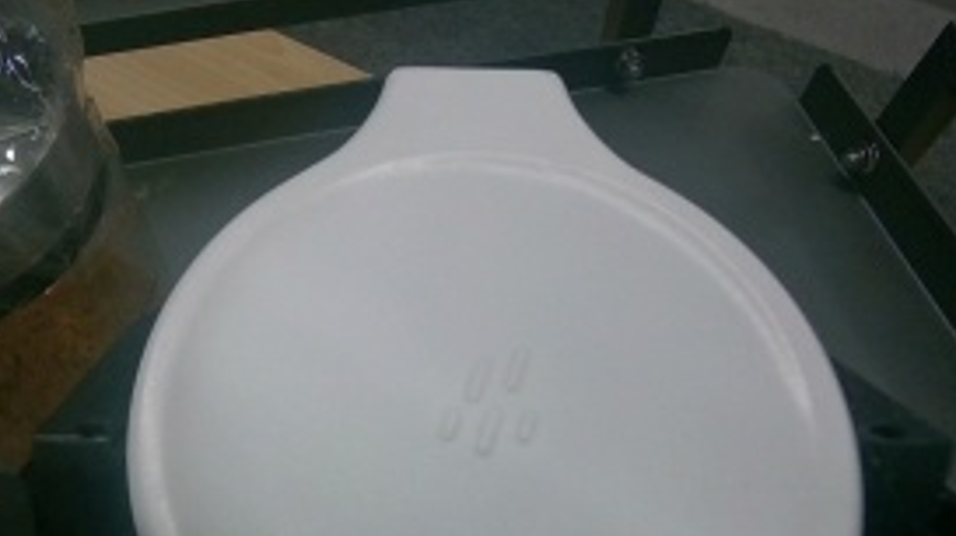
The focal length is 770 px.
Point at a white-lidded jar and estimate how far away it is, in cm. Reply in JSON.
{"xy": [495, 439], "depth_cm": 7.9}
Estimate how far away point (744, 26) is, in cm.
143.7
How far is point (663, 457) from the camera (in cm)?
7.8
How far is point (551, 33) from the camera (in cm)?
148.6
